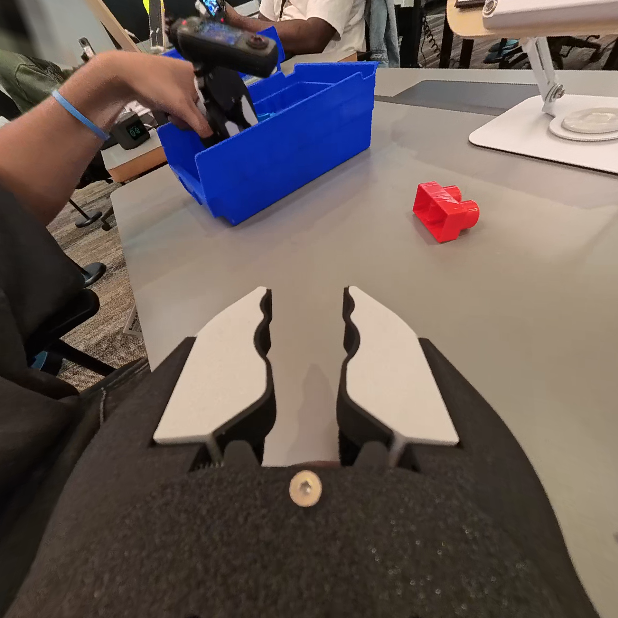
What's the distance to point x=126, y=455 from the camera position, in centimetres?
5.8 cm
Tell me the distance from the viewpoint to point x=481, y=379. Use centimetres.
17.7 cm
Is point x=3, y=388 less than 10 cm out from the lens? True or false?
False
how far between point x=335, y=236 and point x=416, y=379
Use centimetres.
25.8 cm
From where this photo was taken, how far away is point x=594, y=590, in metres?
0.115 m
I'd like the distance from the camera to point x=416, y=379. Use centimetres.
7.6 cm
